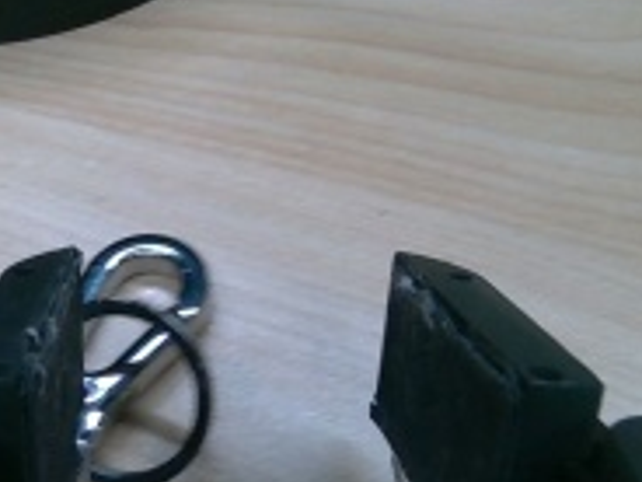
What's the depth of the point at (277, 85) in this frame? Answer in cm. around 16.7 centimeters
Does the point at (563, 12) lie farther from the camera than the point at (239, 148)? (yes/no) yes
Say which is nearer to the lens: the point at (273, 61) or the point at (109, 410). the point at (109, 410)
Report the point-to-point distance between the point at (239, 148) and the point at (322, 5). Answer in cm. around 4.8 centimeters
